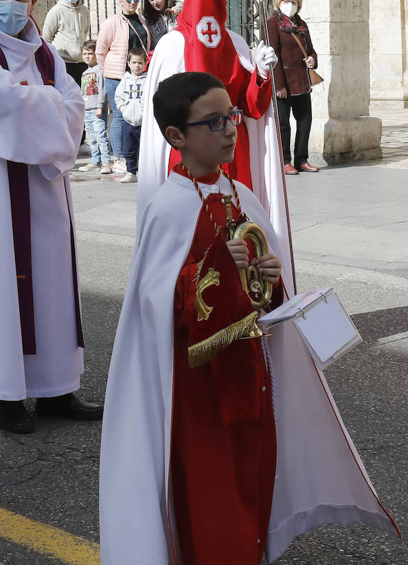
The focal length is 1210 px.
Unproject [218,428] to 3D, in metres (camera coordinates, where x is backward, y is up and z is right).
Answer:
(-3.03, -0.36, 0.04)

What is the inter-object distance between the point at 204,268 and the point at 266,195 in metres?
2.50

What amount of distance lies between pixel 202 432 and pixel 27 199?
7.22 ft

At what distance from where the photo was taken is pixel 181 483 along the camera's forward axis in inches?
120

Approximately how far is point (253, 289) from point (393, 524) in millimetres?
828

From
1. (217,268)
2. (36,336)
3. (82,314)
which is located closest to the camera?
(217,268)

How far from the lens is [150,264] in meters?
3.01

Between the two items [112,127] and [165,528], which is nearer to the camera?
[165,528]

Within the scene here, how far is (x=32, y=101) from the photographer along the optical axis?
16.0 feet

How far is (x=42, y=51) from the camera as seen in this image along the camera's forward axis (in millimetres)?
5106

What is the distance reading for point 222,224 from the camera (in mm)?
3016

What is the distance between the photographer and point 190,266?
296 cm

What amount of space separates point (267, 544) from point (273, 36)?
29.5 ft

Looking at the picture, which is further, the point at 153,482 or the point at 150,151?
the point at 150,151

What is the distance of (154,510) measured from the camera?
9.73 ft

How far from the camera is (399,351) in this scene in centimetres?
592

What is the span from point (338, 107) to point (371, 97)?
6.98m

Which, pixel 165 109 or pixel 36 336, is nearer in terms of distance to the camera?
pixel 165 109

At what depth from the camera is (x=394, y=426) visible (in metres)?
4.80

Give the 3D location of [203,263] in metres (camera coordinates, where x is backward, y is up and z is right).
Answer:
(-2.93, 0.05, 0.00)

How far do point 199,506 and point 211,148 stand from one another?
0.88 m

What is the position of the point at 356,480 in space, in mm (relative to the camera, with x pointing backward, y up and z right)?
(-3330, -541, 415)

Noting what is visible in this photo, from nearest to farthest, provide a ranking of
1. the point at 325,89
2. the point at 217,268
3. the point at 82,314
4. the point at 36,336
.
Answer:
the point at 217,268, the point at 36,336, the point at 82,314, the point at 325,89
